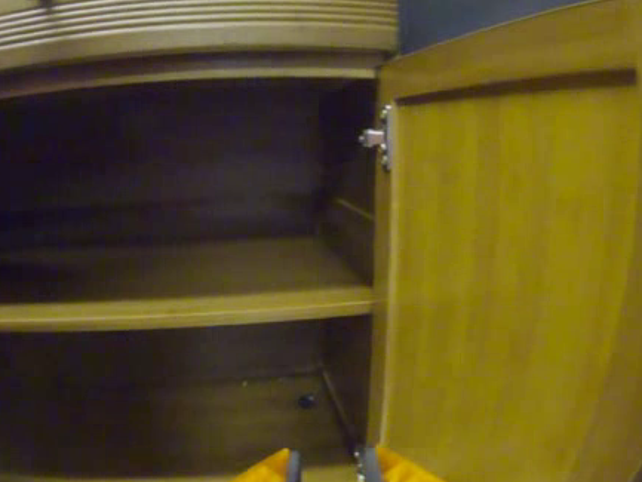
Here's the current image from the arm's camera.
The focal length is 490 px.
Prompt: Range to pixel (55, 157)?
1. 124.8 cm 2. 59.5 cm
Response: 2

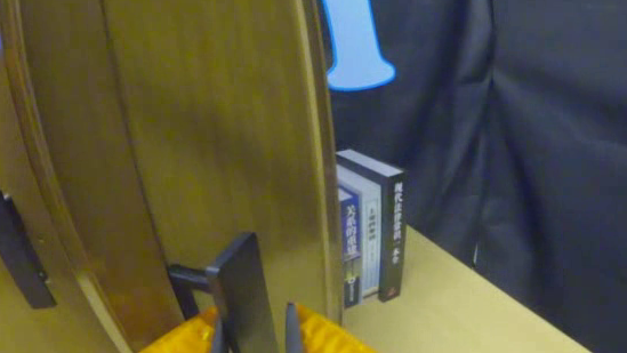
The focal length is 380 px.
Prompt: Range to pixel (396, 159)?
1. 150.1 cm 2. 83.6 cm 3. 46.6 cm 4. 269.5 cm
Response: 2

